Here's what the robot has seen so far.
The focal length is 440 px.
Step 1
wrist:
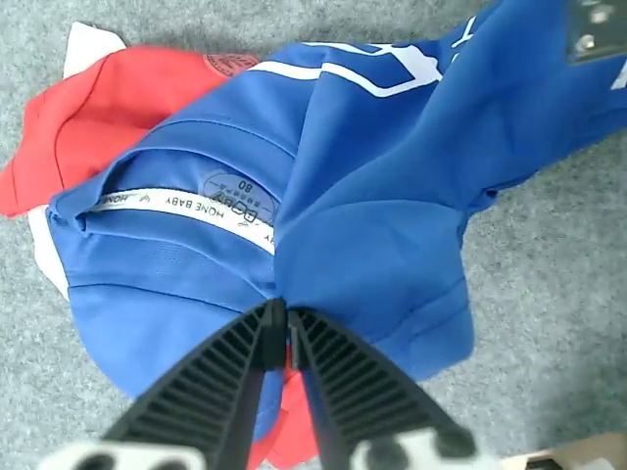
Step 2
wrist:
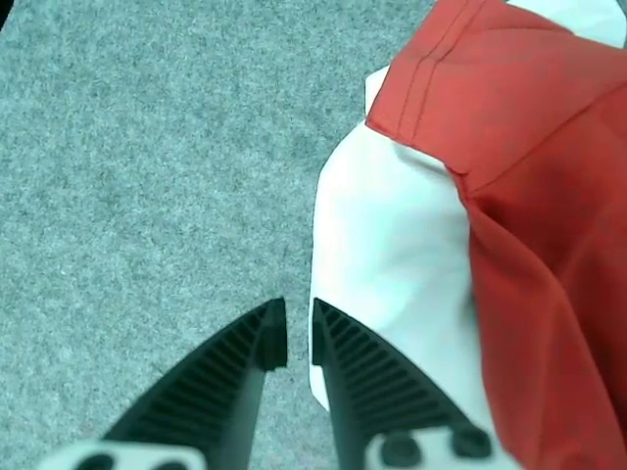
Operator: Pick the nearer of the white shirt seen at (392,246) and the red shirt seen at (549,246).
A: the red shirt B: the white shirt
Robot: A
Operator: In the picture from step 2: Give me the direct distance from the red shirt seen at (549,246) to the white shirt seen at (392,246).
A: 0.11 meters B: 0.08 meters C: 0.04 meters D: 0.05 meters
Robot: D
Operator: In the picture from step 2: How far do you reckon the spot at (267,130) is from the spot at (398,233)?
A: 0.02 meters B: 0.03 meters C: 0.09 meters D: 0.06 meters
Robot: C
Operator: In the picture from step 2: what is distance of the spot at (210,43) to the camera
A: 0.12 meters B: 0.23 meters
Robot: B
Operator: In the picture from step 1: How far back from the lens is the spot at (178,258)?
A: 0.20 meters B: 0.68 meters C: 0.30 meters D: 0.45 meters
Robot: A
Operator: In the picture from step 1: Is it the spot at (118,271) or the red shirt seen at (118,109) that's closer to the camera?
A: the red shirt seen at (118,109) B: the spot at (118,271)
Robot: B
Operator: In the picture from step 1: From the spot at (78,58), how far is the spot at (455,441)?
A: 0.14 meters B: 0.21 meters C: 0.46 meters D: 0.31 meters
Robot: D
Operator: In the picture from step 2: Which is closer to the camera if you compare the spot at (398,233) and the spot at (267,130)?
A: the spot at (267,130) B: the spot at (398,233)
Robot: B
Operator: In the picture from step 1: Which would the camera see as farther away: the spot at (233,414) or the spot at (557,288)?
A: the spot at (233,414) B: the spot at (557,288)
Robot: B
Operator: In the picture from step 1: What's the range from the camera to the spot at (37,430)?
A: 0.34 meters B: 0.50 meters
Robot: A
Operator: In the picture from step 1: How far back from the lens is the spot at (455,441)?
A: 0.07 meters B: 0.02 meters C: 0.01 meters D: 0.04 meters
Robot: A
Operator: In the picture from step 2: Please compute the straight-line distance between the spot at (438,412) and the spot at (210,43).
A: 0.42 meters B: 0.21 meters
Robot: B
